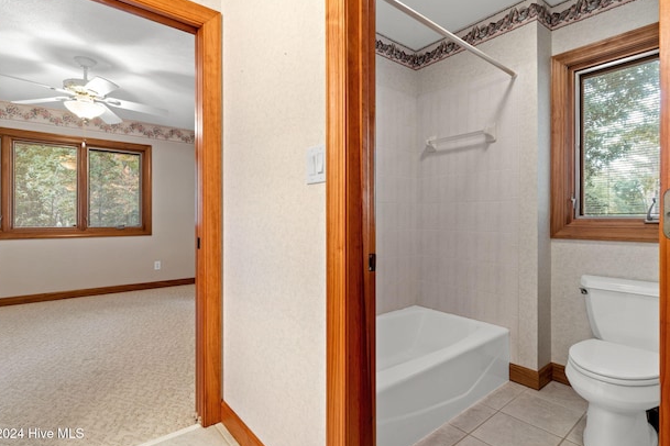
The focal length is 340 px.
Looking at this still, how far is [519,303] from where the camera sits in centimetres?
220

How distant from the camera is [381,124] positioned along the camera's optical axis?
98.9 inches

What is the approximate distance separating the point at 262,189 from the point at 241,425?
40.8 inches

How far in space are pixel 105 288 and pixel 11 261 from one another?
39.1 inches

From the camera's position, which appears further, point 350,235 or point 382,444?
point 382,444

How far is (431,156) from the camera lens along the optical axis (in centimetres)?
274

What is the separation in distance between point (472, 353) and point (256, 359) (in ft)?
4.07

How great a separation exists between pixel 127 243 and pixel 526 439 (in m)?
4.91

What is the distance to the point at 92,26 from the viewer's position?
240 centimetres

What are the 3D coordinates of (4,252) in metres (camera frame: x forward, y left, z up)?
(3.91, 3.75, -0.33)

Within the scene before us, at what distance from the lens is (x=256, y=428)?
54.9 inches

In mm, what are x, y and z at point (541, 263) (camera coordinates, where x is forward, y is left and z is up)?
(2138, -1291, -250)

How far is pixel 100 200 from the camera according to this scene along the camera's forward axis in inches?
179

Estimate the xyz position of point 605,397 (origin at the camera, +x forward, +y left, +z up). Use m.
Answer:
(1.43, -1.12, -0.72)

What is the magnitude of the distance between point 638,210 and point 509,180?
68 cm

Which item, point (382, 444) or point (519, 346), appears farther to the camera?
point (519, 346)

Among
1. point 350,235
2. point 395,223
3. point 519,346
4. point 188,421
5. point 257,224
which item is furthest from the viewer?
point 395,223

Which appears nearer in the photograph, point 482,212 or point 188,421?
point 188,421

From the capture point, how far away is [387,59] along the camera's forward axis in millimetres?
2581

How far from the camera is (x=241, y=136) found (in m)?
1.51

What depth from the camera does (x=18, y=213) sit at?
4.01 metres

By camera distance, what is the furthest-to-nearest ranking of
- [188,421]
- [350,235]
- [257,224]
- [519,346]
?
[519,346] → [188,421] → [257,224] → [350,235]

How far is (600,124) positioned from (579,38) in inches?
21.1
